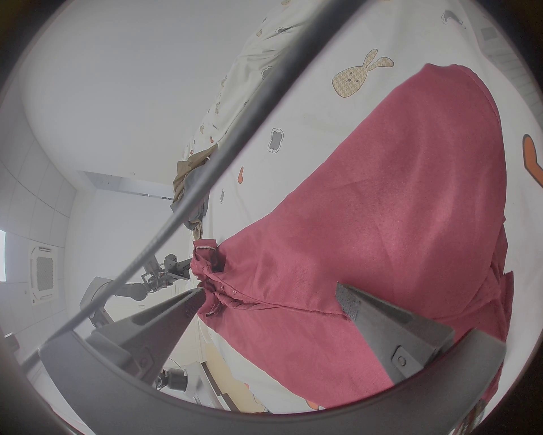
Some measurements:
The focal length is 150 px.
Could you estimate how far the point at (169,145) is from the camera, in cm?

About 121.1 cm.

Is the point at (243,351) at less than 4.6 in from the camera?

No.

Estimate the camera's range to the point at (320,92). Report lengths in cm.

About 16.0 cm.

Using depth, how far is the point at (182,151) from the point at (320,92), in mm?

About 1617 mm.

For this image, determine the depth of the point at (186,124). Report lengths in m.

About 0.993 m.

